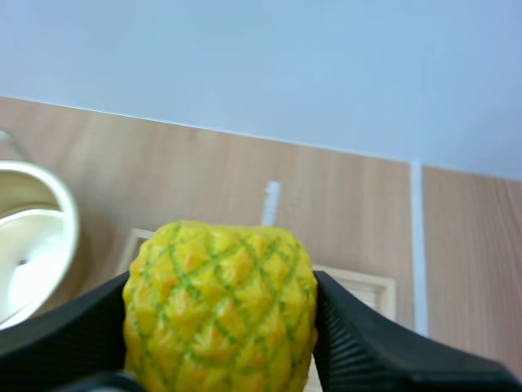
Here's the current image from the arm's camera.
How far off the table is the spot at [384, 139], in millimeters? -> 65 mm
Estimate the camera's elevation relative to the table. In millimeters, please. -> 337 mm
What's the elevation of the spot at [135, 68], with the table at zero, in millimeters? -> 94 mm
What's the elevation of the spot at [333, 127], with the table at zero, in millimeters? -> 67 mm
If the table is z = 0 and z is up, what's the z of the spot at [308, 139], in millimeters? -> 37 mm
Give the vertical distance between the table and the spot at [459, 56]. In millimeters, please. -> 176 mm
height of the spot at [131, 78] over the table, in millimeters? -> 78 mm
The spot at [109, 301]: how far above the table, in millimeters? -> 241 mm
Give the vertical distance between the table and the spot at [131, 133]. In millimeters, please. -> 0 mm
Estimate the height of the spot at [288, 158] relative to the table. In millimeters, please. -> 0 mm
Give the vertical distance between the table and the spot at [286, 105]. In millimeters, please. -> 86 mm
